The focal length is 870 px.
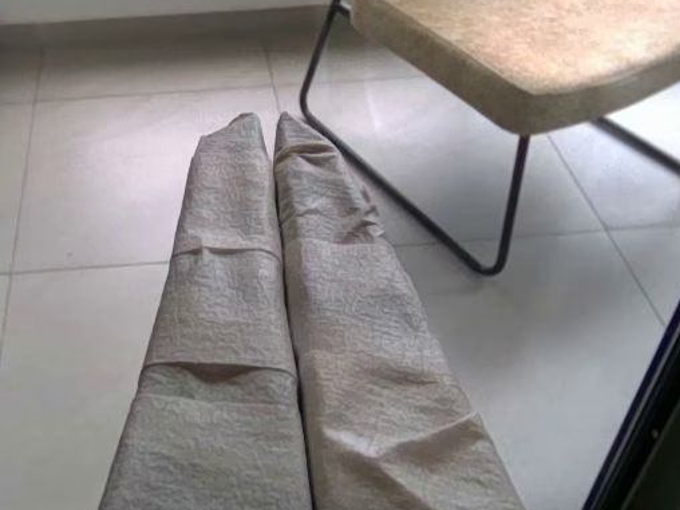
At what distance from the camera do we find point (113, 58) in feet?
7.42

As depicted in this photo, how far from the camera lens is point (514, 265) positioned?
5.913ft

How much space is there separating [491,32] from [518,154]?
0.769ft

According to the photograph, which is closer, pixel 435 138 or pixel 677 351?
pixel 677 351

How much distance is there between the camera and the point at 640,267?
1.83 meters

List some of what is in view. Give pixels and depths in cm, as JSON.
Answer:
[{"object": "tiled floor", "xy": [87, 158], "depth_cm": 195.6}]

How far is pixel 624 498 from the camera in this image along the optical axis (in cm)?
109.6

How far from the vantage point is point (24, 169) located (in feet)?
6.26

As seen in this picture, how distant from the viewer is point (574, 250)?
184.5 centimetres

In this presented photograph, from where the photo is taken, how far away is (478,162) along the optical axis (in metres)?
2.03

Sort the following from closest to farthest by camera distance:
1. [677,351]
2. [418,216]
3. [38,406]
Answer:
[677,351] < [38,406] < [418,216]

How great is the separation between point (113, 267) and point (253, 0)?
0.99 metres

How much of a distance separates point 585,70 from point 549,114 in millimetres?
118

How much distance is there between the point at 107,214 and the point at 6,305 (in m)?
0.32

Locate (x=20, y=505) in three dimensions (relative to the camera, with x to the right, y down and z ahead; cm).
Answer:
(-50.3, 39.7, 133.2)

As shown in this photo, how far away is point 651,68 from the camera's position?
1614 millimetres

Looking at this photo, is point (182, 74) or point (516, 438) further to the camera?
point (182, 74)

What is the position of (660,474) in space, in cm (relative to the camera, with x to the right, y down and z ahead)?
(35.1, 24.4, 105.5)
